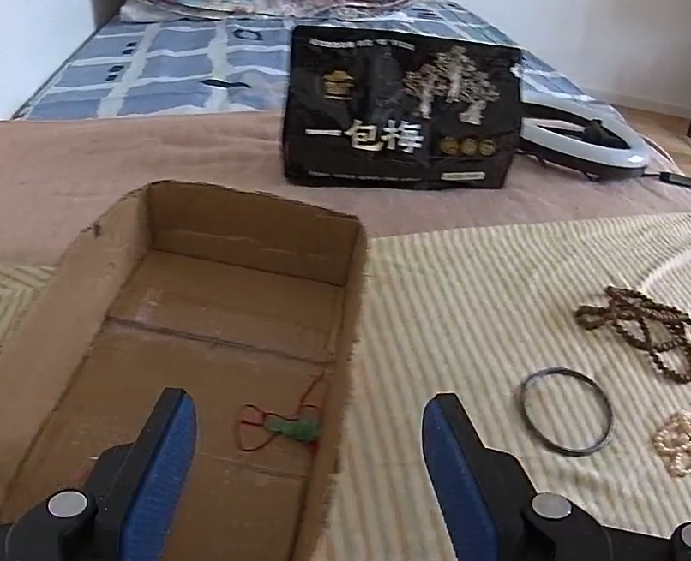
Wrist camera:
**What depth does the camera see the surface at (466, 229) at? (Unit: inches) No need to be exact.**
Approx. 18 inches.

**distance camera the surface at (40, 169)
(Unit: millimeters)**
Approx. 477 millimeters.

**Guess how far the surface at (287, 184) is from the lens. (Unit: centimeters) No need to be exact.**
Approx. 50 centimeters.

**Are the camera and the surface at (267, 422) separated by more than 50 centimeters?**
No.

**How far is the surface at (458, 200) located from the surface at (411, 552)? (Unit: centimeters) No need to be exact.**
Approx. 35 centimeters.

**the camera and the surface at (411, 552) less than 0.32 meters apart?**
Yes.

